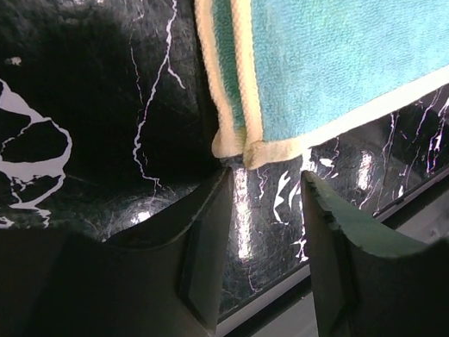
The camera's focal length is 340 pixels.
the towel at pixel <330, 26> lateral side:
Right.
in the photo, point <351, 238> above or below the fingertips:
Below.
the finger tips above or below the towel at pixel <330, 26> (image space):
Below.
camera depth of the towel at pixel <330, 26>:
139 millimeters.
